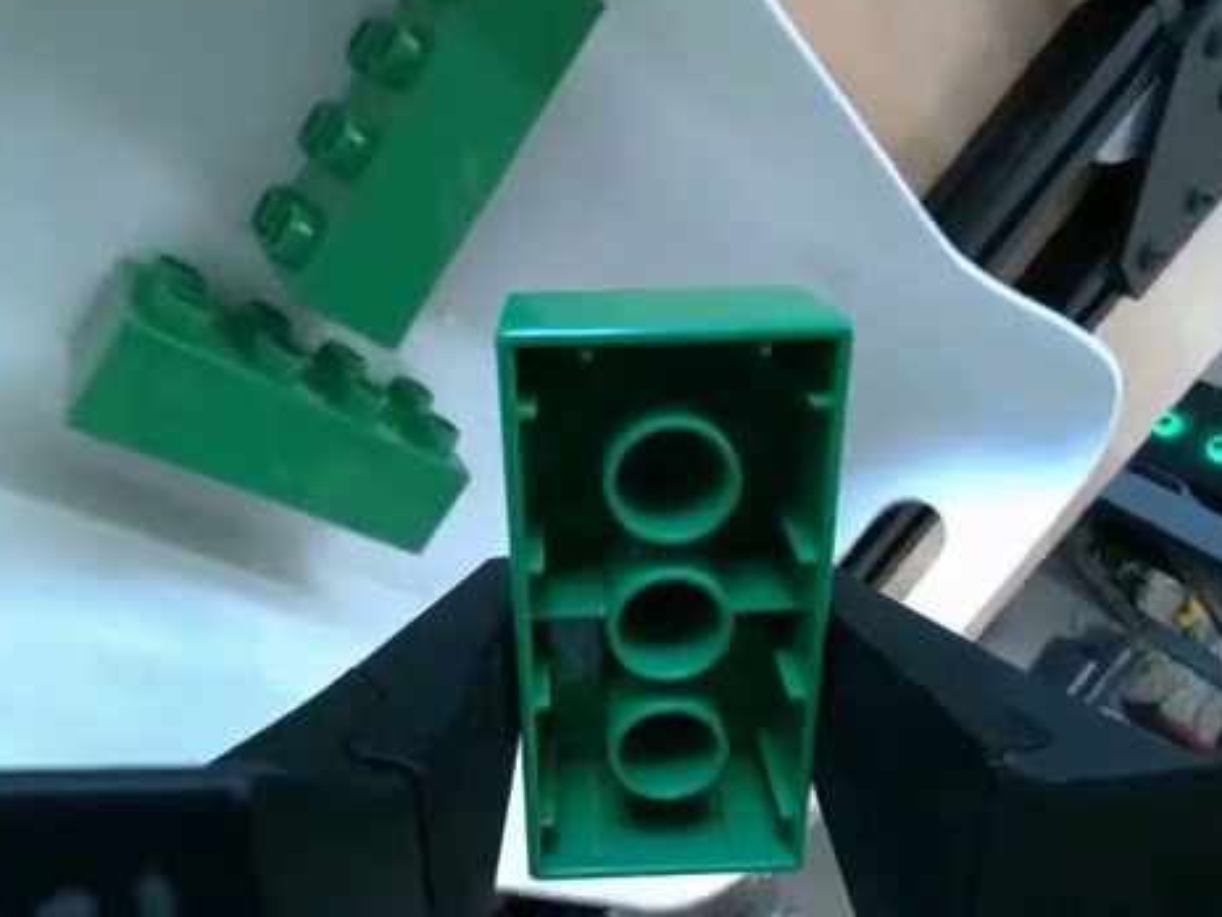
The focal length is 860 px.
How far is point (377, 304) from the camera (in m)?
0.140
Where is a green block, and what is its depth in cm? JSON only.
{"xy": [459, 61], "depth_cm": 12.7}
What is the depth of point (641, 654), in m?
0.091
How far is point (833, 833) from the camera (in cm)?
8.7
